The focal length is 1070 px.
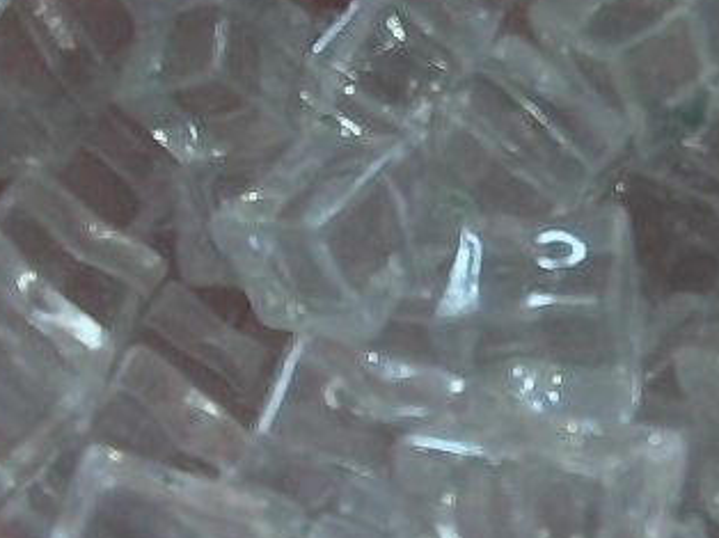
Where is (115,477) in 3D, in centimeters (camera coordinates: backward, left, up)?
(-13.1, 3.0, -2.6)

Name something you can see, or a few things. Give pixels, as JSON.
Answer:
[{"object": "ice", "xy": [642, 26]}]

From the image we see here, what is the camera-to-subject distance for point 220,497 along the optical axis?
0.432ft

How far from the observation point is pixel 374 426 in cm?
13.3

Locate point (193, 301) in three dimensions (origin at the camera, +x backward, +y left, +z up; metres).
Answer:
(-0.178, 0.028, -0.005)

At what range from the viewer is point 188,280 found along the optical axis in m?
0.178

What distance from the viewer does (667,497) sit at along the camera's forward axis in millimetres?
129

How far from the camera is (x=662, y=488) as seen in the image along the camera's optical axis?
12.9 cm

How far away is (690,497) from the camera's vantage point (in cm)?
14.1

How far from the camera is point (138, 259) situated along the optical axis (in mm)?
175

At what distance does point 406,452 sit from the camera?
0.447ft
